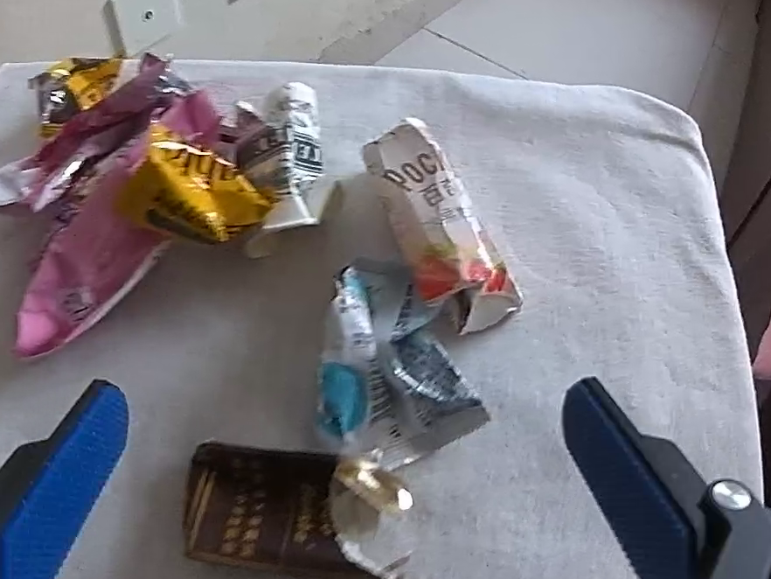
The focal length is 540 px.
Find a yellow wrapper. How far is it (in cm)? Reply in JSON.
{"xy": [184, 200], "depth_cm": 21.2}
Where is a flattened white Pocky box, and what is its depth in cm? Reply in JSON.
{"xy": [438, 226], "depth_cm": 22.1}
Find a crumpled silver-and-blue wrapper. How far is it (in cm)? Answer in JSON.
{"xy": [394, 375], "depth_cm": 19.9}
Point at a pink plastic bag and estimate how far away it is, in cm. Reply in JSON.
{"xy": [88, 270], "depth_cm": 21.8}
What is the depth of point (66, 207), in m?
0.240
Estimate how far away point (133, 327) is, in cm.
24.4
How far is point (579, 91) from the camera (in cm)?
32.7
